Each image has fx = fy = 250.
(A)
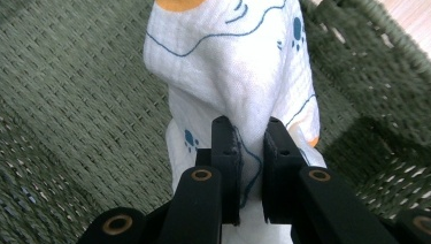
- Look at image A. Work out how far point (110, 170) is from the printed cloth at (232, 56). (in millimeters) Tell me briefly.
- Point (110, 170) and the printed cloth at (232, 56) are 207 millimetres apart.
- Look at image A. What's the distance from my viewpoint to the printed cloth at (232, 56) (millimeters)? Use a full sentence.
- The printed cloth at (232, 56) lies at roughly 87 millimetres from the camera.
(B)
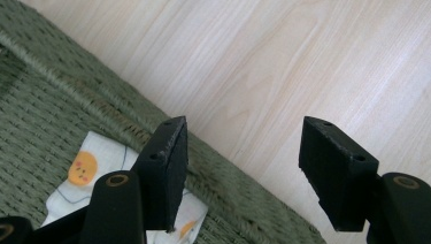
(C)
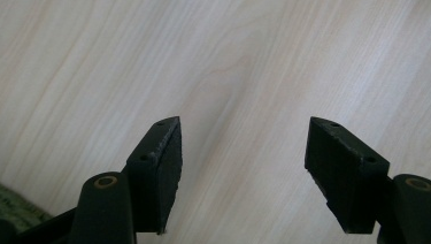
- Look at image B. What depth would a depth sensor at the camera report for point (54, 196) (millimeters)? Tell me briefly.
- The camera's distance to point (54, 196) comes out to 238 millimetres.
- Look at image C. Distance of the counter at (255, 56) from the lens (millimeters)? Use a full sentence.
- The estimated depth of the counter at (255, 56) from the camera is 201 millimetres.
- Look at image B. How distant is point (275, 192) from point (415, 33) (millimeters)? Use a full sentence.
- Taking depth into account, point (415, 33) and point (275, 192) are 208 millimetres apart.
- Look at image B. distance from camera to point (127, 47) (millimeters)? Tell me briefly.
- The distance between the lens and point (127, 47) is 262 millimetres.
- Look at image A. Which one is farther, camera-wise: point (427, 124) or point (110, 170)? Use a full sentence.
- Measured from the camera, the farther of point (427, 124) and point (110, 170) is point (110, 170).
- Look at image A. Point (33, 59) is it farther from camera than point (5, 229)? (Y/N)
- Y.
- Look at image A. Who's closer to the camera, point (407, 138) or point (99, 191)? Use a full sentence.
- From the camera's viewpoint, the closer of point (407, 138) and point (99, 191) is point (407, 138).
